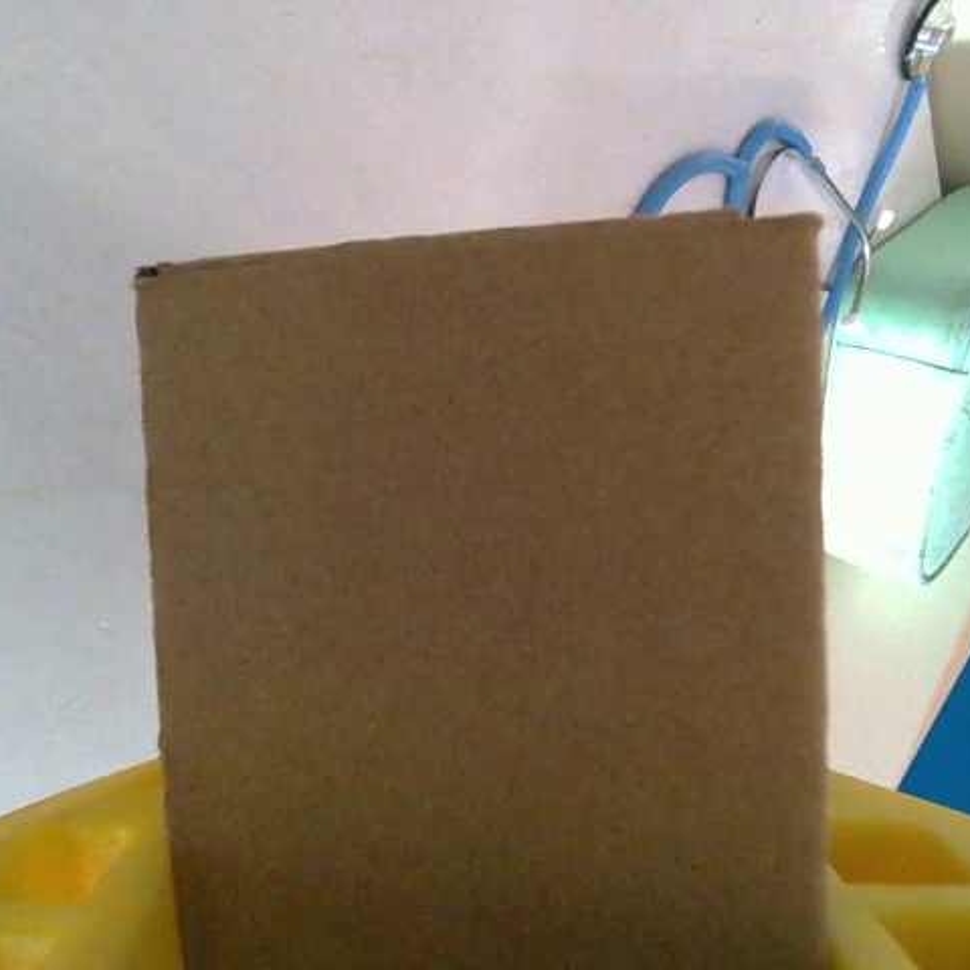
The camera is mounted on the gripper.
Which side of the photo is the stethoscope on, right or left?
right
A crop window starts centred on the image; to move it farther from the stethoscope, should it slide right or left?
left
